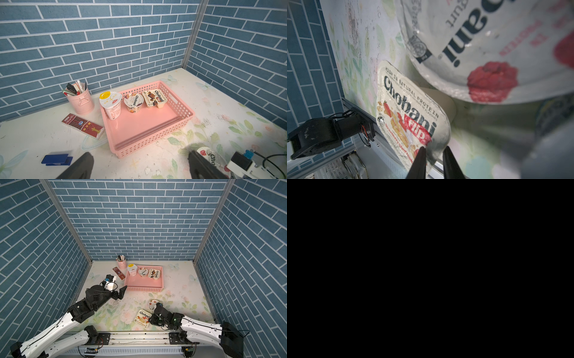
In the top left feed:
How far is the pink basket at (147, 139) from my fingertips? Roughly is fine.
Approximately 27 cm.
